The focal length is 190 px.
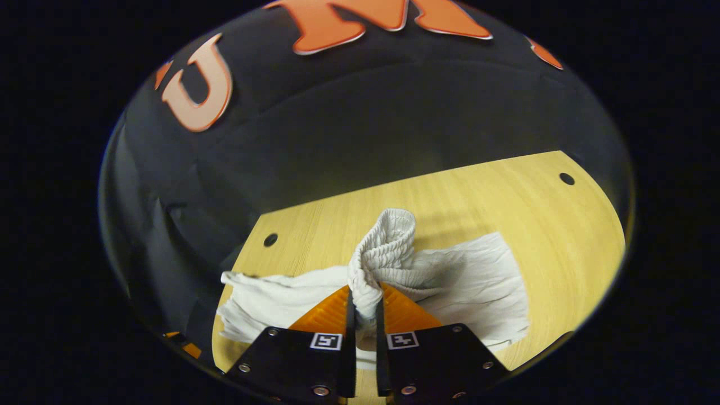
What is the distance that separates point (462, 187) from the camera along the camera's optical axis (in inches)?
14.73

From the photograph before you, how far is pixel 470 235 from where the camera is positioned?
27.1 centimetres

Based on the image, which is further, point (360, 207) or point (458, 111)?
point (360, 207)

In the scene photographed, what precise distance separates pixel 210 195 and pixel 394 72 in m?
0.732

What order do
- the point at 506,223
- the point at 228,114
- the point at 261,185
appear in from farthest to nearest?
the point at 261,185 → the point at 228,114 → the point at 506,223

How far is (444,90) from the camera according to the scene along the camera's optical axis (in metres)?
0.261

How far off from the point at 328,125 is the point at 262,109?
16.6 centimetres

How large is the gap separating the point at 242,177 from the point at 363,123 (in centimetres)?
40.5

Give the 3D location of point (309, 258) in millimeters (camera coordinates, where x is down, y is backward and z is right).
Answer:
(126, -362, -112)

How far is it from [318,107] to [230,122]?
9.57 inches

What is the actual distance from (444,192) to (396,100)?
9.91 inches

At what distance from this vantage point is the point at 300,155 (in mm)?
420

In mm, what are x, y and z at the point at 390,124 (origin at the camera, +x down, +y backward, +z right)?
(-202, -346, 62)

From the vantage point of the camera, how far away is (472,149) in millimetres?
382

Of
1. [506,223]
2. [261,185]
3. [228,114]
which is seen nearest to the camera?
[506,223]

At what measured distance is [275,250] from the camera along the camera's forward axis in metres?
0.421

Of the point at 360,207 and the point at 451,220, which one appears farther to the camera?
the point at 360,207

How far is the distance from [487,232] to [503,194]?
0.433 ft

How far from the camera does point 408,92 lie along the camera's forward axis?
10.96 inches

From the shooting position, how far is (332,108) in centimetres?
31.6

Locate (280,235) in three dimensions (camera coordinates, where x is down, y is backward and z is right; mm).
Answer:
(92, -464, -225)

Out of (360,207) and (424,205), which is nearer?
(424,205)

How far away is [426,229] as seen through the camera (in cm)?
32.2
